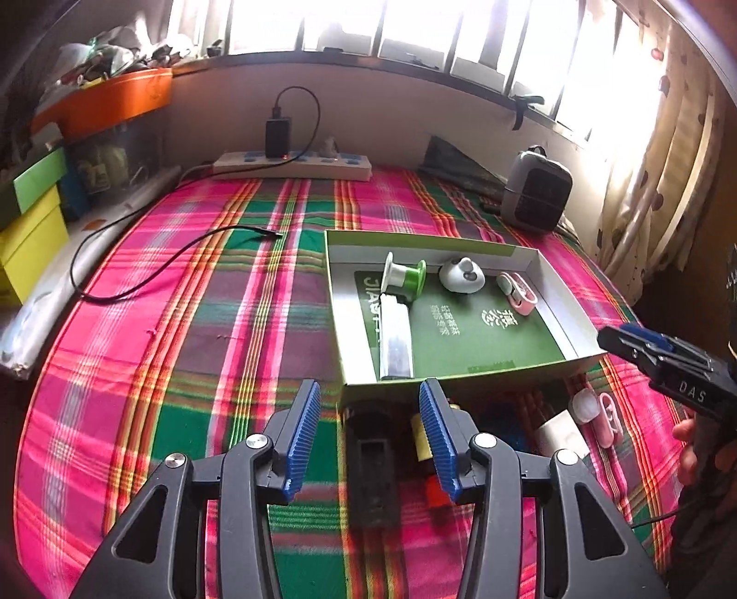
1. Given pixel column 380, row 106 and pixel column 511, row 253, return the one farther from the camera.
pixel column 380, row 106
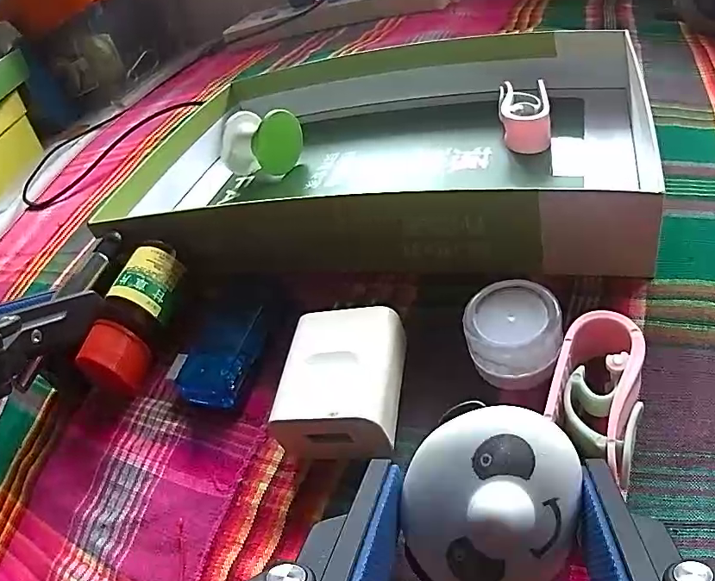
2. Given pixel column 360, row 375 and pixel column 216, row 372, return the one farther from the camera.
pixel column 216, row 372
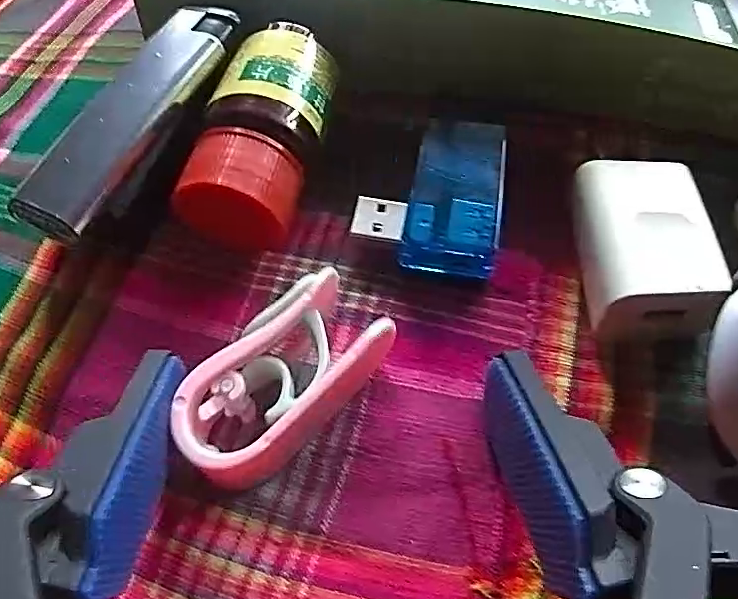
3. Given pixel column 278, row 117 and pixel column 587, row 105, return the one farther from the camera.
pixel column 587, row 105
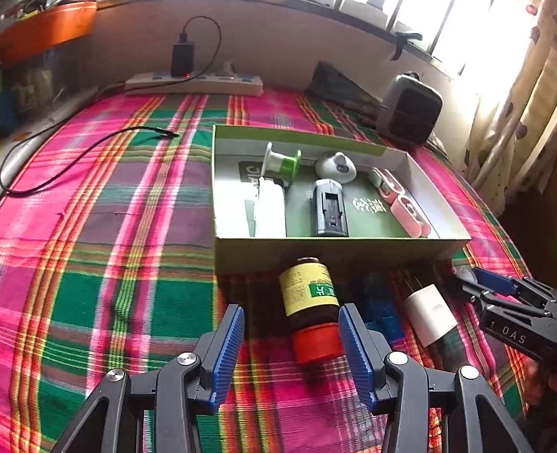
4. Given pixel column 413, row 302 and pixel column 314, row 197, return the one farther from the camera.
pixel column 314, row 197
